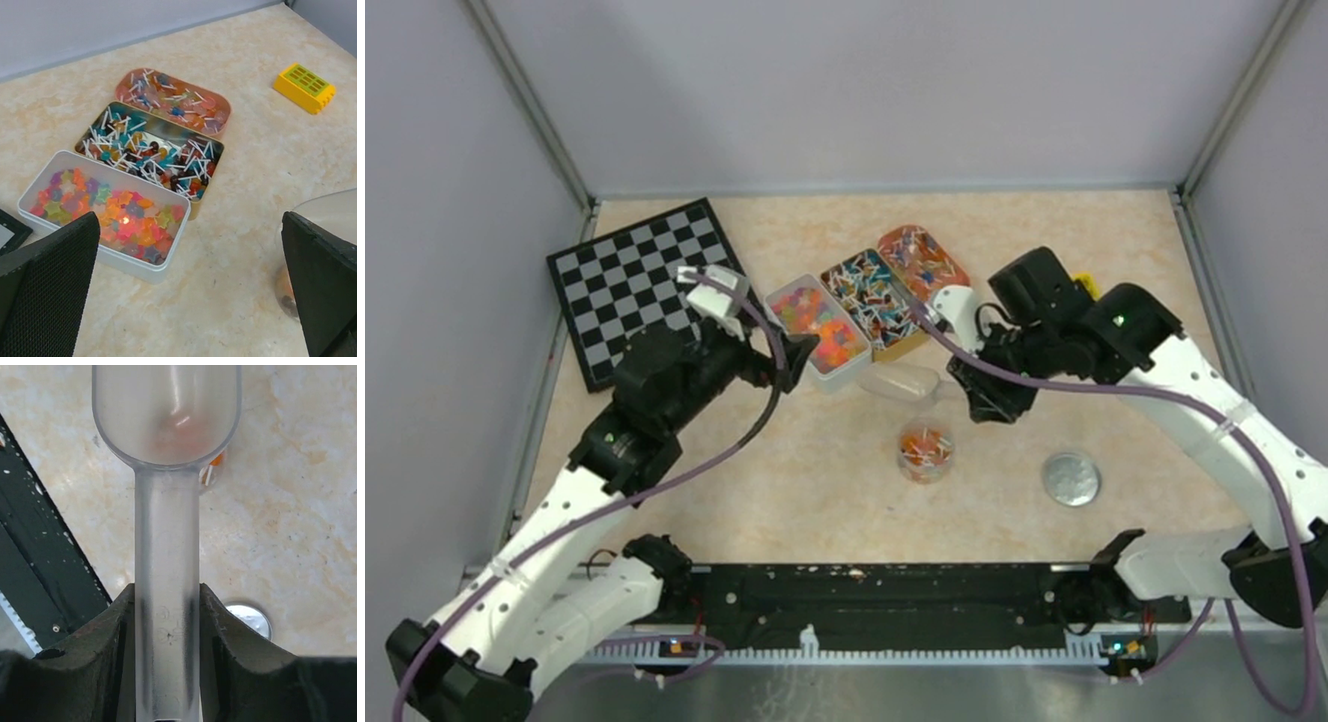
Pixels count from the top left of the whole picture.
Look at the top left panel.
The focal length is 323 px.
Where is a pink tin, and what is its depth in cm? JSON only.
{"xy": [173, 100], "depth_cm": 53.1}
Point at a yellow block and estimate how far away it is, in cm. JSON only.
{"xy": [305, 78], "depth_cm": 61.1}
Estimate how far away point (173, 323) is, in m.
0.38
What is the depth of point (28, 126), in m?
0.51
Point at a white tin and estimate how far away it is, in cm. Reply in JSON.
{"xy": [108, 212], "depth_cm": 42.5}
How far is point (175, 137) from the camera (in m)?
0.50
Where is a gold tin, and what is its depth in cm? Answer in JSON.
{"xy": [152, 152], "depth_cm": 49.4}
